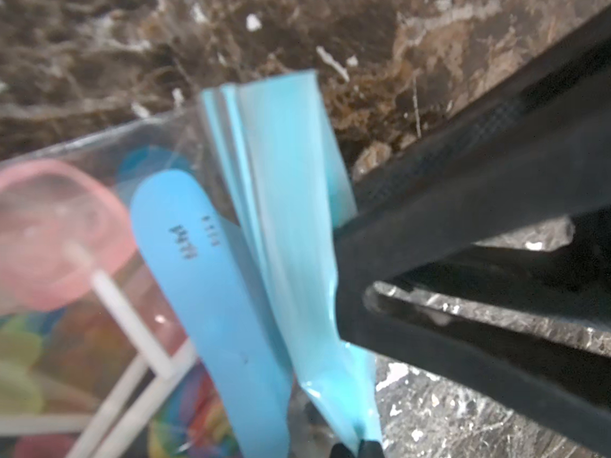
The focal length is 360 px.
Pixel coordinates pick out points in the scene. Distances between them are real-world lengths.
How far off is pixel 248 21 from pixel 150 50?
0.072 ft

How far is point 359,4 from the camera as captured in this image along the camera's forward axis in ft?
0.318

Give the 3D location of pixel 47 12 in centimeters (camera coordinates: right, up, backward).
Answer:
(-4.6, 3.6, -7.5)

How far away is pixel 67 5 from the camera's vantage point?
0.250 ft

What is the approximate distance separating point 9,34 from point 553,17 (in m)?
0.153

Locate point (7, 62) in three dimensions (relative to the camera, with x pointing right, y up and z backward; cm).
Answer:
(-5.2, 2.7, -7.4)

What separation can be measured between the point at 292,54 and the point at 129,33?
3.4cm

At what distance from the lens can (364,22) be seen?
0.098 metres

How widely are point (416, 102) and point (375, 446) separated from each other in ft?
0.293

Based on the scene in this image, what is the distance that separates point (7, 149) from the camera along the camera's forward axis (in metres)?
0.074

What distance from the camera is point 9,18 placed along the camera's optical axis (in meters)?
0.074

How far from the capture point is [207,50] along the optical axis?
0.278 feet

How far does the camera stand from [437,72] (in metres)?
0.107

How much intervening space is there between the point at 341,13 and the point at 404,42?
20 millimetres

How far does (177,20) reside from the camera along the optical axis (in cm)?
8.3

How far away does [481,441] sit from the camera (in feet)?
0.410

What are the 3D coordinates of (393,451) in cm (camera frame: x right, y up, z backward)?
(2.9, -6.9, -11.0)
